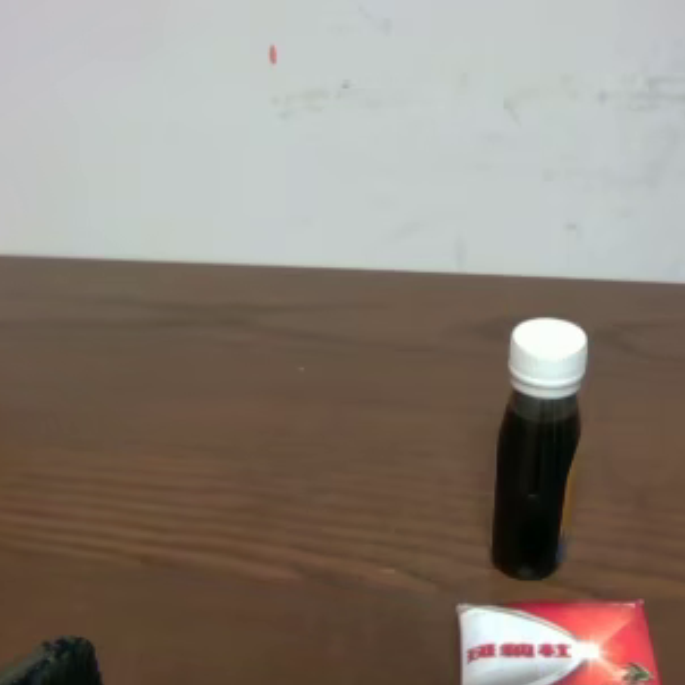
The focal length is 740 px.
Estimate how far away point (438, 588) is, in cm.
32.8
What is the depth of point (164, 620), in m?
0.314
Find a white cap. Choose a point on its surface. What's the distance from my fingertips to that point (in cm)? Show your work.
Where the fingertips would meet: at (430, 670), depth ≈ 9.5 cm
White cap: at (550, 341), depth ≈ 28.0 cm
Ahead = object depth - fingertip depth = 28.0 - 9.5 = 18.5 cm
Right of the fingertips ≈ 4.4 cm
Down from the fingertips ≈ -6.0 cm
Straight-line distance = √(ahead² + right² + down²) = √(18.5² + 4.4² + (-6.0)²) = 19.9 cm
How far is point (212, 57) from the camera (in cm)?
54.5
